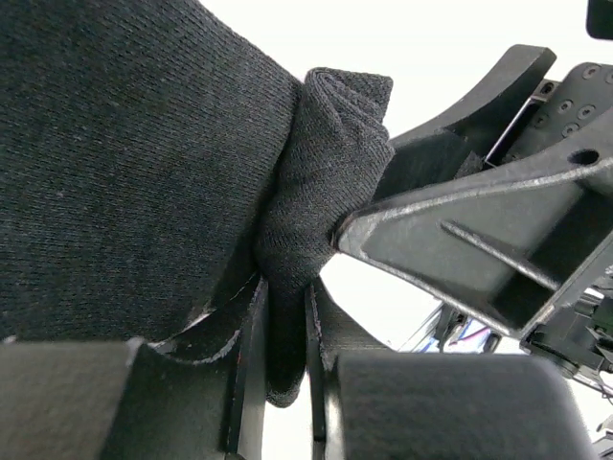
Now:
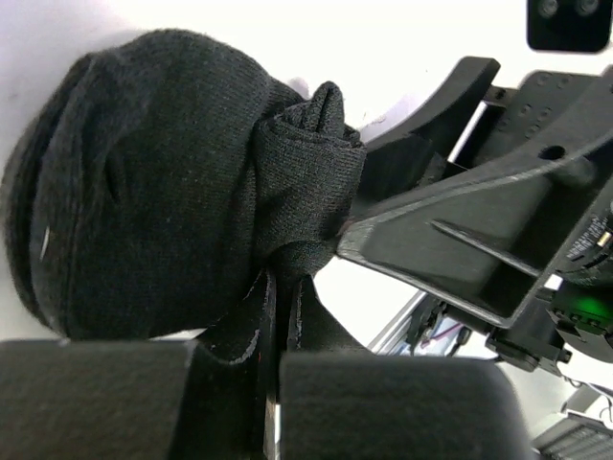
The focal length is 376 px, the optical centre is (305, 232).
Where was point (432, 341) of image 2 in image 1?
[460, 342]
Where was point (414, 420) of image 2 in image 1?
on the gripper
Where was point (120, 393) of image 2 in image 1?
on the gripper
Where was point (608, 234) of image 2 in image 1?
out of view
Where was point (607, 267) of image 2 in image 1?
out of view
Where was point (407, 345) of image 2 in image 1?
[435, 341]
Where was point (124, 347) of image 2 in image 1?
on the gripper
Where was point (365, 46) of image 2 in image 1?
out of view
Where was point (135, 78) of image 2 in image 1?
out of view
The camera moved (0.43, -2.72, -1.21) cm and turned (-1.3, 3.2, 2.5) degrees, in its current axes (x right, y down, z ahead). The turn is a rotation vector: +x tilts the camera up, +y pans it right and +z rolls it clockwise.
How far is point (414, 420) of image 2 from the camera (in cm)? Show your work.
Same point in image 1: it moves with the camera, so can't triangulate
Depth ~ 3.0 cm
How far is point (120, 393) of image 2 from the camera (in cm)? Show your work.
Same point in image 1: it moves with the camera, so can't triangulate
Depth ~ 3.1 cm
